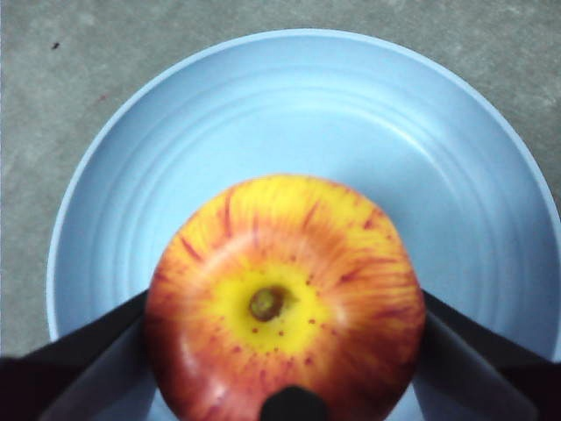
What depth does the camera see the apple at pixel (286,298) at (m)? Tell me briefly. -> Seen from the camera, the apple at pixel (286,298) lies at a depth of 0.084 m.
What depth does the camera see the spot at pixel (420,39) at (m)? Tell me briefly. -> Seen from the camera, the spot at pixel (420,39) lies at a depth of 0.202 m.
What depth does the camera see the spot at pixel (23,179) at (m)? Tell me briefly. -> Seen from the camera, the spot at pixel (23,179) lies at a depth of 0.197 m.
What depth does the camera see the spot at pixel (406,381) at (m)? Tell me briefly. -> Seen from the camera, the spot at pixel (406,381) lies at a depth of 0.086 m.
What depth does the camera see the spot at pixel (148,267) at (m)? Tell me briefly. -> Seen from the camera, the spot at pixel (148,267) lies at a depth of 0.183 m.
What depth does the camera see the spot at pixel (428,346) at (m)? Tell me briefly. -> Seen from the camera, the spot at pixel (428,346) lies at a depth of 0.103 m.
